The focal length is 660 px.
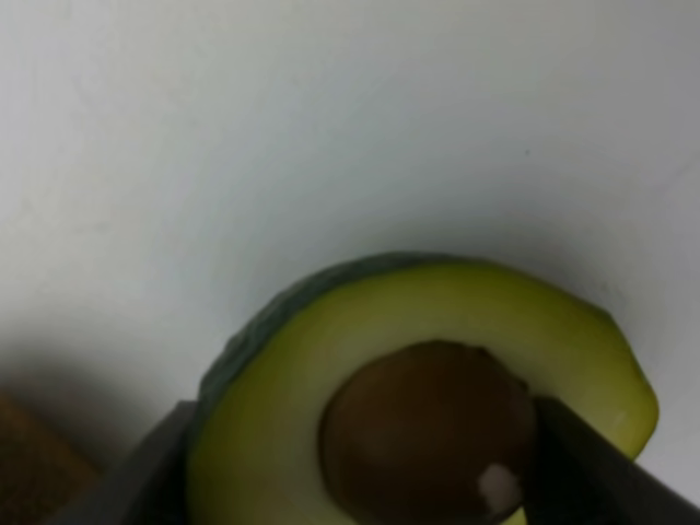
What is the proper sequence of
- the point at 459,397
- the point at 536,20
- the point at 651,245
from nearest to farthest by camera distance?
1. the point at 459,397
2. the point at 536,20
3. the point at 651,245

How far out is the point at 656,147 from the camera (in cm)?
14.0

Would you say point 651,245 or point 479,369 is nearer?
point 479,369

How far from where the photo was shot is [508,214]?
0.147 metres

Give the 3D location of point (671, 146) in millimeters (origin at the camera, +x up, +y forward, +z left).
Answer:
(25, 140, -66)

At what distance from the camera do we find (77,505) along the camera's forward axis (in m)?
0.085

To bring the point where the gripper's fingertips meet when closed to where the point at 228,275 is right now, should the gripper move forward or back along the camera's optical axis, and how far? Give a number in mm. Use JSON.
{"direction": "forward", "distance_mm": 27}

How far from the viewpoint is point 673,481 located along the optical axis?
175mm

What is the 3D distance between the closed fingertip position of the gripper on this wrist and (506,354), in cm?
3.0

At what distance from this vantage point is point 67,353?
0.152 meters

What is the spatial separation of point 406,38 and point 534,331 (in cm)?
6.2

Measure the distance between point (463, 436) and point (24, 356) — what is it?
0.350 ft

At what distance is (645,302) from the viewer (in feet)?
0.510

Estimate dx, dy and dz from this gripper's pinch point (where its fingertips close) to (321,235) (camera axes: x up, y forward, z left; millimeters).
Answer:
(36, 24, 9)

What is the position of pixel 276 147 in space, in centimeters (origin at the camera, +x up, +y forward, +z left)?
(2.4, 13.7, 1.6)

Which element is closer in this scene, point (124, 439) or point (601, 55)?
point (601, 55)

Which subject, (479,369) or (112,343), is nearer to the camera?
(479,369)

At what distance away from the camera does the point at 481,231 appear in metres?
0.148

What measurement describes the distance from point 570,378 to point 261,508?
5.4cm

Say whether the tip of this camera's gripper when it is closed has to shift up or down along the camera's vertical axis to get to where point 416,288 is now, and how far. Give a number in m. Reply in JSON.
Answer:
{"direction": "up", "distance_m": 0.026}

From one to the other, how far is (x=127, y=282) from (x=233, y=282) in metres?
0.023

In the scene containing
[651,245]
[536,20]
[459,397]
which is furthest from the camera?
[651,245]

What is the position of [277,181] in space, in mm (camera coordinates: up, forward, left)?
(17, 139, 16)

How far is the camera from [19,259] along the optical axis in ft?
0.470

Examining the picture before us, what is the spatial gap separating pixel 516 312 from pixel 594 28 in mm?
62

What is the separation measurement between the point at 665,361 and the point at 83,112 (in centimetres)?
14.2

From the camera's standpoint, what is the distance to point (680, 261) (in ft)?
0.498
